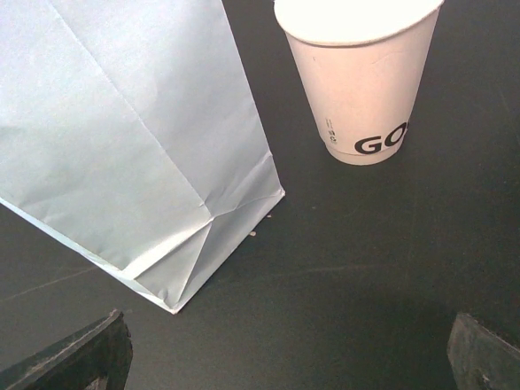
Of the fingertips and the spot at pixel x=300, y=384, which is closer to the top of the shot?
the fingertips
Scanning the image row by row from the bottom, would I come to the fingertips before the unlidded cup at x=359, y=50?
yes
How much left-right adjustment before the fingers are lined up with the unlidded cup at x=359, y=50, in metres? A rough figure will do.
right 0.03m
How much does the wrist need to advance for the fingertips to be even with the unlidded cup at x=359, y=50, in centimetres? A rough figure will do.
11cm
